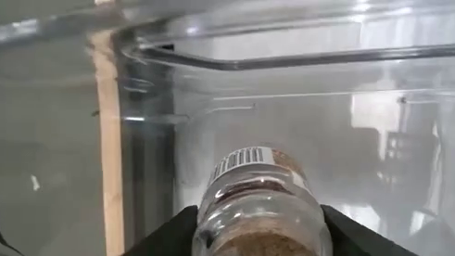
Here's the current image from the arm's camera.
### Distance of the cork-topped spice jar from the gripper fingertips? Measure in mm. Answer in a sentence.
Right now, the cork-topped spice jar is 41 millimetres from the gripper tips.

